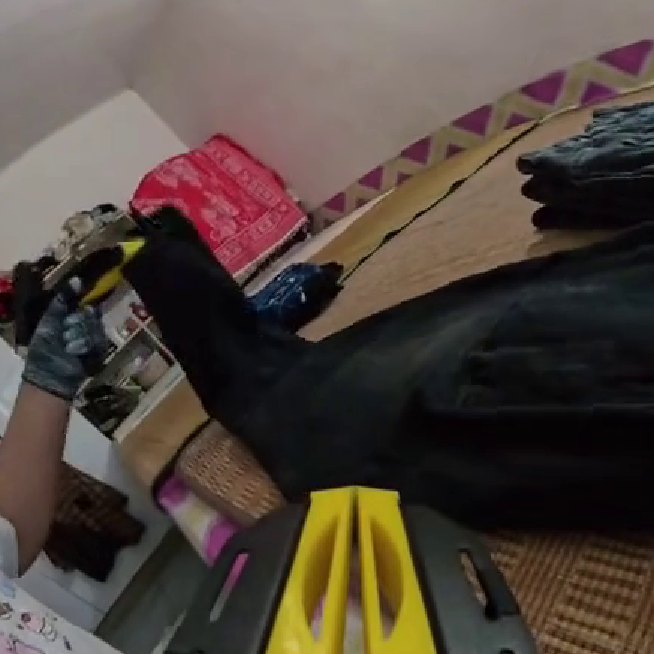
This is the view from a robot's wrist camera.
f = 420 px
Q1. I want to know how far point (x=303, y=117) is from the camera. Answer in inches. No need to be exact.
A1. Approximately 98 in.

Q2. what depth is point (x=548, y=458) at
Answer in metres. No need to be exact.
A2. 0.16 m, roughly.

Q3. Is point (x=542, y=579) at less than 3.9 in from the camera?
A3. Nope.

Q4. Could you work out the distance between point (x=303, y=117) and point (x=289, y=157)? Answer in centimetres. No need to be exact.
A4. 34 cm or so.

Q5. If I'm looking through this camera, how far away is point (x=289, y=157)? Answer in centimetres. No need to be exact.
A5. The depth is 278 cm.

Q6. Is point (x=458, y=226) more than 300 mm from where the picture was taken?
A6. Yep.

